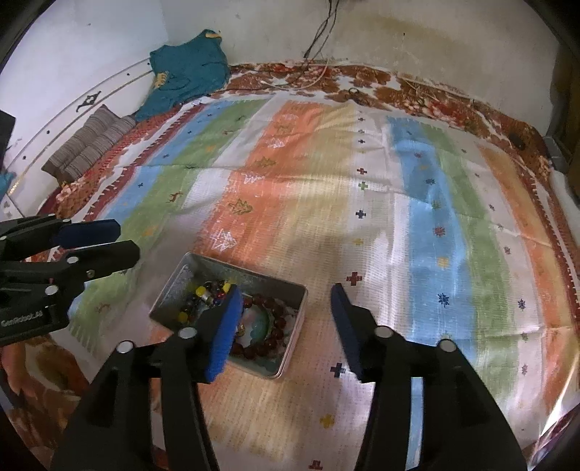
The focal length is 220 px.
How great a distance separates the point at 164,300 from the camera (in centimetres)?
20.0

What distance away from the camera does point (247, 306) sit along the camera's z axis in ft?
0.785

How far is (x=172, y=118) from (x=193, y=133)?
0.739 ft

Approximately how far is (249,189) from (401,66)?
91.2 centimetres

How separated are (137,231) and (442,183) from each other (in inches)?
23.31

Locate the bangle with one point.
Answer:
(259,326)

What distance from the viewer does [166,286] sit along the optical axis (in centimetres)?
20.5

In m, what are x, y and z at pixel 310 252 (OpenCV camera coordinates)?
(0.028, 0.021, 0.304)

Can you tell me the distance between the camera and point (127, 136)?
23.50 inches

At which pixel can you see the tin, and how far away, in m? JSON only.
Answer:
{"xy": [290, 348], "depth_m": 0.175}

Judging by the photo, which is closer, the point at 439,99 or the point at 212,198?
the point at 212,198

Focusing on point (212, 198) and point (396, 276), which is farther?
point (212, 198)

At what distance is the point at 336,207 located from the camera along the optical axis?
0.348m

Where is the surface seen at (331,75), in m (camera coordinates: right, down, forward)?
(0.172, -0.669, 0.730)

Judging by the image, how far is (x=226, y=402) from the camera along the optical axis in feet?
0.587

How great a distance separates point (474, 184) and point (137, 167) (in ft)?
2.755

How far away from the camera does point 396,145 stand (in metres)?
0.453

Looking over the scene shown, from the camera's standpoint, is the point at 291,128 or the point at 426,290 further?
the point at 291,128

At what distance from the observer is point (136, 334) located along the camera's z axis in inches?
8.59
